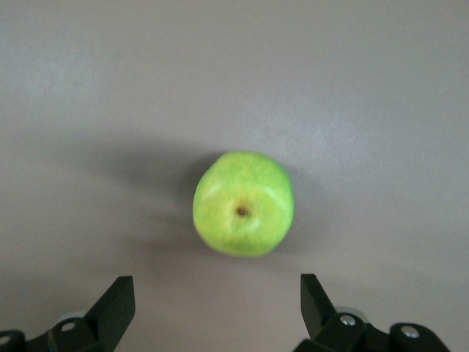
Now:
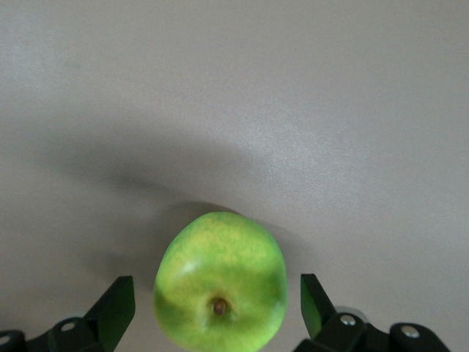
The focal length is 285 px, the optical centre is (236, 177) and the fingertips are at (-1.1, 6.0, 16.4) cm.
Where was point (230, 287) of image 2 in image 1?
[248, 193]
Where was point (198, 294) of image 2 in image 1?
[226, 201]
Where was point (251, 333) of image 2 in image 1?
[267, 228]
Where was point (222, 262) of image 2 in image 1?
[240, 176]
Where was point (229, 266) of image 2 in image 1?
[246, 178]
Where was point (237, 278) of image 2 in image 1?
[253, 185]
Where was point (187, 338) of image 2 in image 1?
[220, 236]
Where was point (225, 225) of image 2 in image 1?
[241, 153]
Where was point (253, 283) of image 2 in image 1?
[265, 188]
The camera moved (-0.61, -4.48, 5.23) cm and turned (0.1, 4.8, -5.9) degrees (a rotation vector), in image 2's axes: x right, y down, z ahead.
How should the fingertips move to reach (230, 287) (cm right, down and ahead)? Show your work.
Match in image 1: (248, 193)
Lens distortion: small
Corrected for the turn = (248, 193) rotated by (-0.1, -4.8, 5.9) degrees = (222, 193)
Parallax in y = 193 - 287 = -94 px
Pixels from centre = 193 - 177 = 16 px
Depth = (focal length * move down - pixels from centre * move ahead) / parallax = (285 * (-4.48) - 16 * 5.23) / (-94) = (-1276.8 - 83.68) / (-94) = -1360.48 / (-94) = 14.5 cm
Right of the camera = (x - centre x) * depth / focal length = (230 - 236) * 14.5 / 285 = -0.3 cm
Down from the camera = (y - centre y) * depth / focal length = (287 - 177) * 14.5 / 285 = 5.6 cm
Offset = (right, down, depth) - fingertips = (-0.3, 5.6, 14.5) - (-1.1, 6.0, 16.4) = (0.8, -0.4, -1.9) cm
Between the fingers? yes
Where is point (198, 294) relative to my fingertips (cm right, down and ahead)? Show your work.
Match in image 1: (226, 201)
Lens distortion: small
Corrected for the turn = (226, 201) rotated by (-0.1, -4.8, 5.9) degrees = (200, 199)
Parallax in y = 199 - 294 = -95 px
Pixels from centre = 199 - 177 = 22 px
Depth = (focal length * move down - pixels from centre * move ahead) / parallax = (285 * (-4.48) - 22 * 5.23) / (-95) = (-1276.8 - 115.06) / (-95) = -1391.86 / (-95) = 14.7 cm
Right of the camera = (x - centre x) * depth / focal length = (198 - 236) * 14.7 / 285 = -2.0 cm
Down from the camera = (y - centre y) * depth / focal length = (294 - 177) * 14.7 / 285 = 6.0 cm
Offset = (right, down, depth) - fingertips = (-2.0, 6.0, 14.7) - (-1.1, 6.0, 16.4) = (-0.9, 0.0, -1.7) cm
Between the fingers? yes
